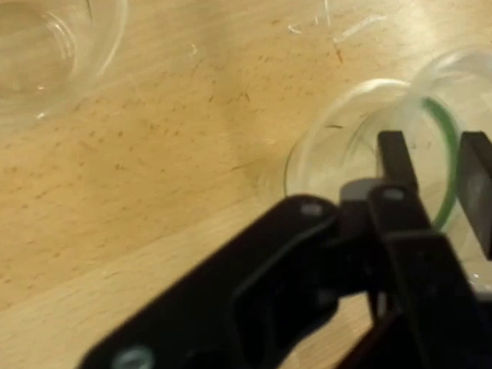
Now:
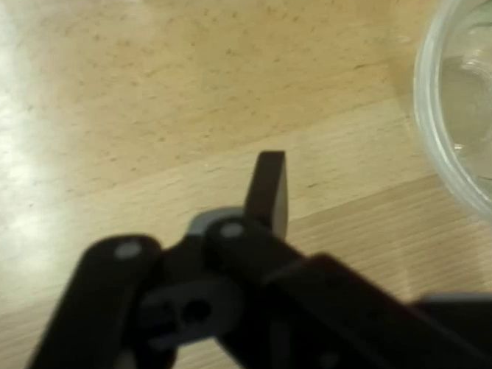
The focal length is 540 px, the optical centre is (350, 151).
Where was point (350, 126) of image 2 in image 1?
[232, 219]
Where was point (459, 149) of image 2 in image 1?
hidden
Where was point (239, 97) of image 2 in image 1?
[130, 207]
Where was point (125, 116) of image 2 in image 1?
[17, 238]
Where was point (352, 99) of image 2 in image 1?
[232, 196]
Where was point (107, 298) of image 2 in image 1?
on the gripper
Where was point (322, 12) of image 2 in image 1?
[199, 125]
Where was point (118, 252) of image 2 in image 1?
on the gripper
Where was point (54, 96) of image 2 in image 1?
out of view
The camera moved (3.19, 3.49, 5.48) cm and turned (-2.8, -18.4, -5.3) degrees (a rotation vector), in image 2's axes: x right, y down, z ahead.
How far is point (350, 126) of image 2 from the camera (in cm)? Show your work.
In image 1: (232, 219)
Lens distortion: small
With the camera's turn undone = (232, 219) rotated by (2.8, 18.4, 5.3) degrees = (403, 188)
Disparity in y = 188 - 126 = 62 px
Pixels from centre = 188 - 151 = 37 px
Depth = (focal length * move down - pixels from centre * move ahead) / disparity = (540 * 3.49 - 37 * 5.48) / 62 = (1884.6 - 202.76) / 62 = 1681.84 / 62 = 27.1 cm
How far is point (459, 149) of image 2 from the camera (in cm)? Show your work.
In image 1: hidden, so can't triangulate
Depth by eye: about 27.5 cm
